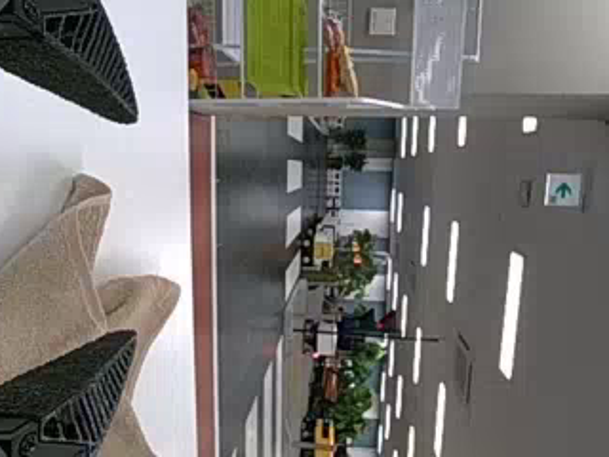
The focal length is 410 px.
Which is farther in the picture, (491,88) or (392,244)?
(392,244)

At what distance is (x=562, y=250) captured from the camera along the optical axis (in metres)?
3.258

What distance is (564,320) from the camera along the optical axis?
3185 millimetres

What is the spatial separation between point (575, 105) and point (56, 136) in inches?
101.87

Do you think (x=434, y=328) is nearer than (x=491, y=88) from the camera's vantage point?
No

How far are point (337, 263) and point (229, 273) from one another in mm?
4070

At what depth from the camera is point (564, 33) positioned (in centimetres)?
194.0

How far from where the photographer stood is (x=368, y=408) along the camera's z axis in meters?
7.451

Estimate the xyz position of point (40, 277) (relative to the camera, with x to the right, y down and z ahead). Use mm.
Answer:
(-197, 36, 305)

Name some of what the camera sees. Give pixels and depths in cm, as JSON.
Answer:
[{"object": "towel", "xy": [40, 294], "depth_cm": 30.7}]

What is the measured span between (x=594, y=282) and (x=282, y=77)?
103.90 inches

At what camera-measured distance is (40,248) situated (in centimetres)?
30.1

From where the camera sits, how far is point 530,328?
3.785 metres

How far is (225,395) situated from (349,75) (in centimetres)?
310.5

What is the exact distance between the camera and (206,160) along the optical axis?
300.7cm

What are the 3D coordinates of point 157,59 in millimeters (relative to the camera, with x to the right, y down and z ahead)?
(-175, -200, 485)

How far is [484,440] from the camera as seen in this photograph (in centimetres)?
479.0

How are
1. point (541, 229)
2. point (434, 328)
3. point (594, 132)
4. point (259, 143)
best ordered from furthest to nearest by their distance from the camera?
point (434, 328)
point (259, 143)
point (541, 229)
point (594, 132)
